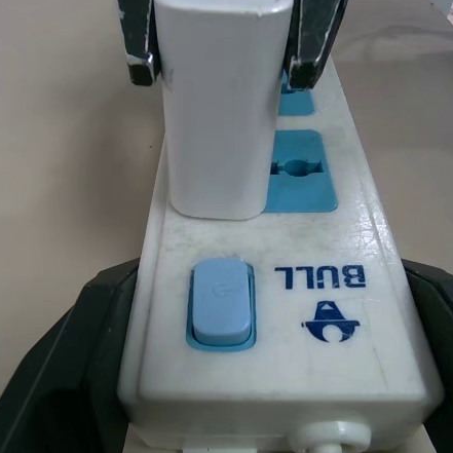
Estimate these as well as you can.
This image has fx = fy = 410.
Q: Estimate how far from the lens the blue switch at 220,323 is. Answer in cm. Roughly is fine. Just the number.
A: 8
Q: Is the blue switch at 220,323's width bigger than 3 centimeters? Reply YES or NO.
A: NO
